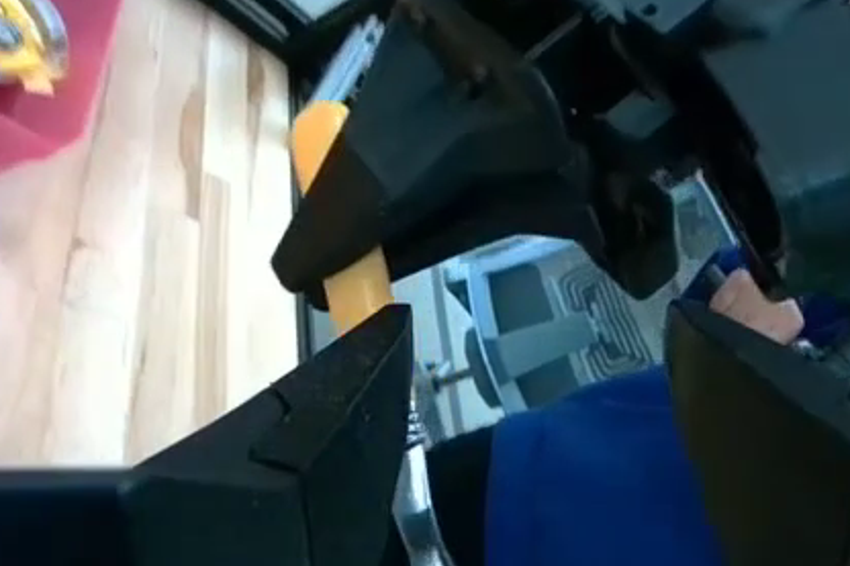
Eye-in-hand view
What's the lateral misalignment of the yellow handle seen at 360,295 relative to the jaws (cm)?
3.9 centimetres to the left to line up with the yellow handle seen at 360,295.
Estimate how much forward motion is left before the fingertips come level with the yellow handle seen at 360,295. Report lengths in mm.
Still 43 millimetres.
